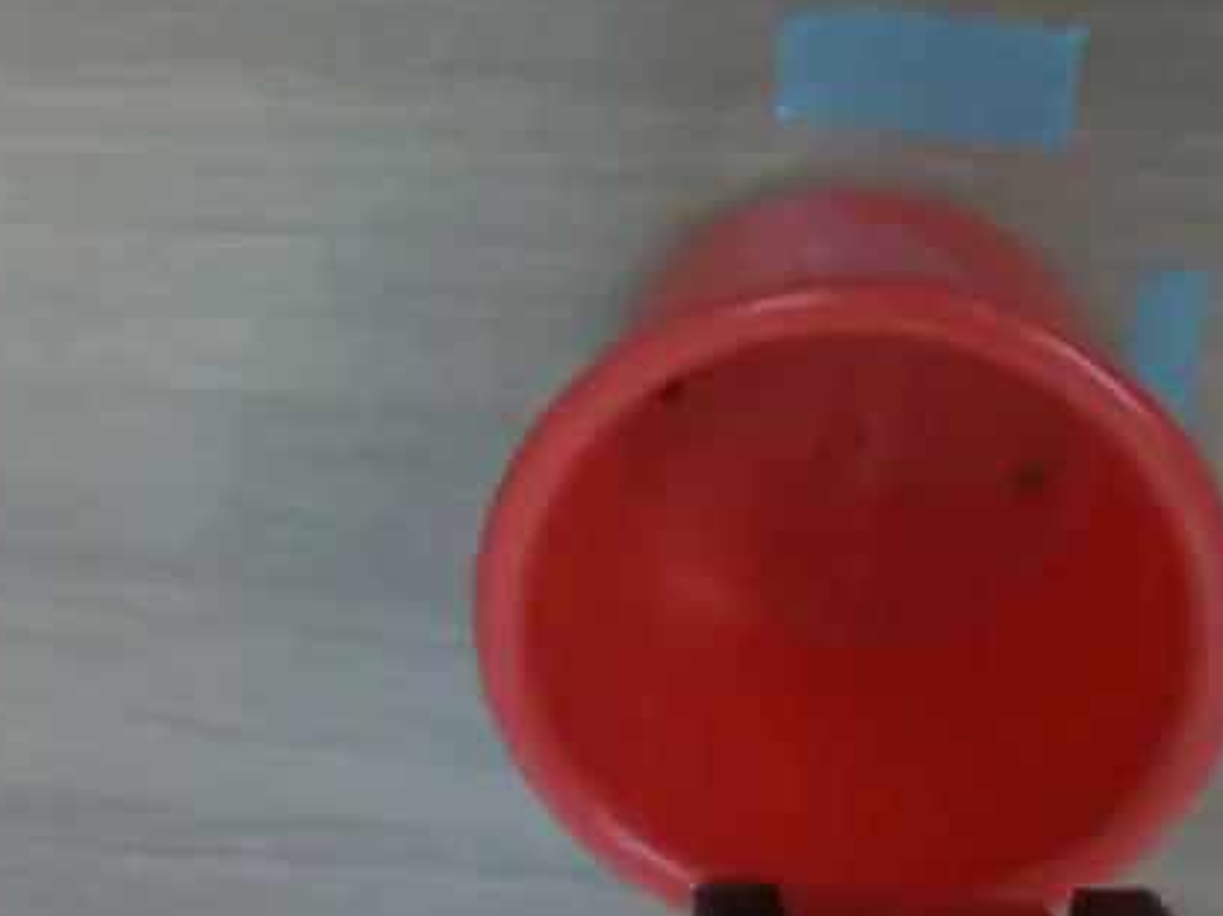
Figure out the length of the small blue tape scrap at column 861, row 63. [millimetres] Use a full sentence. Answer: Measured along its longest side, the small blue tape scrap at column 861, row 63 is about 44 mm.
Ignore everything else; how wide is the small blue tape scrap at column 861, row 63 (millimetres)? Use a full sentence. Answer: The real width of the small blue tape scrap at column 861, row 63 is roughly 18 mm.
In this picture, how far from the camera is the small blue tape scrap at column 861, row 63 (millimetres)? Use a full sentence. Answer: Relative to the camera, the small blue tape scrap at column 861, row 63 sits at a depth of 272 mm.
